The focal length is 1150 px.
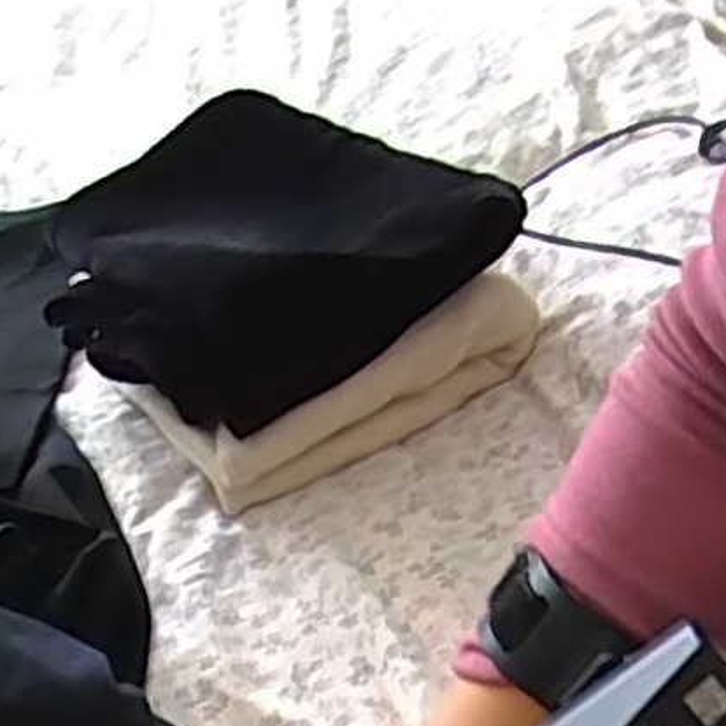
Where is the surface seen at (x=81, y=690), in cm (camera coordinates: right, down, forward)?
(-12.5, 14.6, 50.0)

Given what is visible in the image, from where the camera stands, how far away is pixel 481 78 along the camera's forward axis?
927mm

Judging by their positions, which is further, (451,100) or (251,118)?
(451,100)

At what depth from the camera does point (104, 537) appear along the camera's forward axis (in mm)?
589

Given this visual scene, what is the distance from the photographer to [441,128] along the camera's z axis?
892 millimetres

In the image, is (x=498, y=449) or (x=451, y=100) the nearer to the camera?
(x=498, y=449)

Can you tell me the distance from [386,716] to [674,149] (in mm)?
455

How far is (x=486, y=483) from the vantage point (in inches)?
26.27

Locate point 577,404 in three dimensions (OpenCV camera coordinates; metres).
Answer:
(0.127, 0.025, 0.690)

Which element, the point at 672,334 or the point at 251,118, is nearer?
the point at 672,334

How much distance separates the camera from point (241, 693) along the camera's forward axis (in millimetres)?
553

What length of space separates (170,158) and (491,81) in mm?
292

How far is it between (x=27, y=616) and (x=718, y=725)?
33.9 cm

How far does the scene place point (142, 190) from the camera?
73.3 centimetres

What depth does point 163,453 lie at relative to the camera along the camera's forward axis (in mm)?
702

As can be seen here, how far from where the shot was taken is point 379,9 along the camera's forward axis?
103.6cm

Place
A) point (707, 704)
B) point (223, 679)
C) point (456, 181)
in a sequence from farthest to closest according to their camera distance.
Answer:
point (456, 181) > point (223, 679) > point (707, 704)

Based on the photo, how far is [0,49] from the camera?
1.230m

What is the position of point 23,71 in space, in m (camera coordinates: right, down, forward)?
(-0.353, -0.304, 1.181)

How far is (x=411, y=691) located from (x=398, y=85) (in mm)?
556

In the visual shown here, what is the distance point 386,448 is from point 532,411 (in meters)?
0.092

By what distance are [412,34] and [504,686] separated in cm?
72.8

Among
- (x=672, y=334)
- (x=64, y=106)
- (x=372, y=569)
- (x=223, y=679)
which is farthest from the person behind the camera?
(x=64, y=106)
